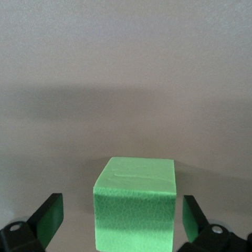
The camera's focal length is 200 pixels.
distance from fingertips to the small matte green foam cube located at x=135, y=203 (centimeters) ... 2.8
